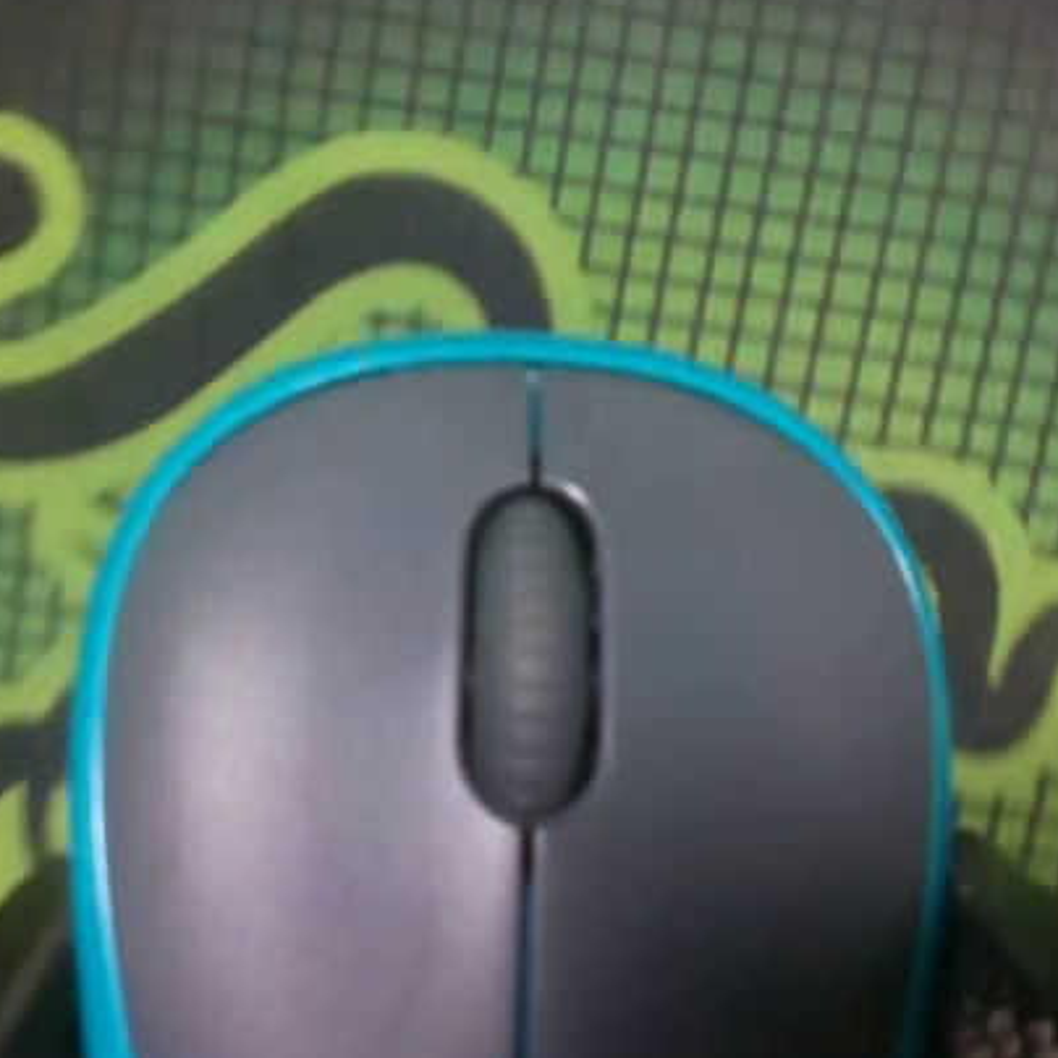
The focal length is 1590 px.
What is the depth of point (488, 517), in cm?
10.4
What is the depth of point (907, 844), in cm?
10.2
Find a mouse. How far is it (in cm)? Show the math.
Location: (511, 745)
Edges: (72, 734), (949, 734)
Span in pixels = 949 − 72 = 877 px
Actual span ≈ 5.7 cm
Distance = focal length × actual span / span in pixels = 1590 × 5.7 / 877 = 10.3 cm
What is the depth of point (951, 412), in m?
0.139
